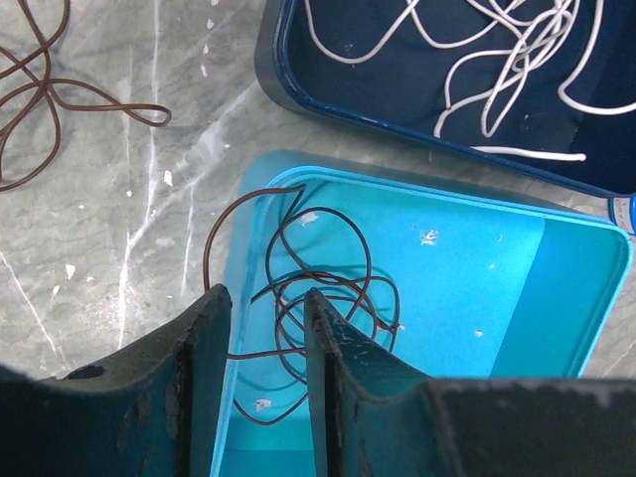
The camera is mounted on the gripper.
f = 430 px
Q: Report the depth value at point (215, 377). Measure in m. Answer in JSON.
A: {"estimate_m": 0.112}
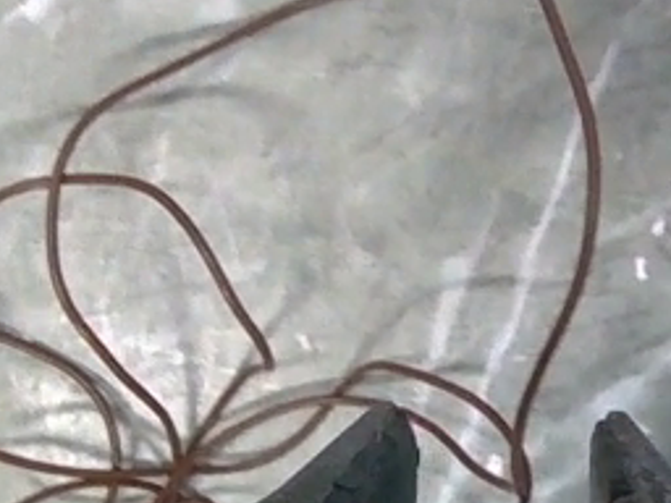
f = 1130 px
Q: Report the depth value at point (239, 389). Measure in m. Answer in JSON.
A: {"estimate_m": 0.231}
